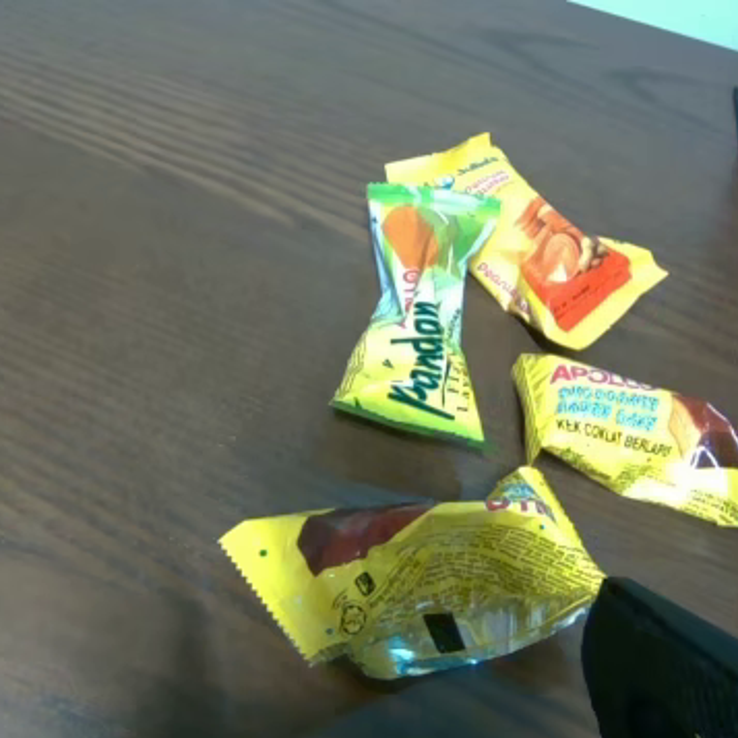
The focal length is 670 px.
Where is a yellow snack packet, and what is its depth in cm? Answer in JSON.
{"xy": [418, 588], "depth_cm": 18.1}
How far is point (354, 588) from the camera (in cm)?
17.9
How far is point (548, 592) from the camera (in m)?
0.18
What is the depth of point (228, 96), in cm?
37.0
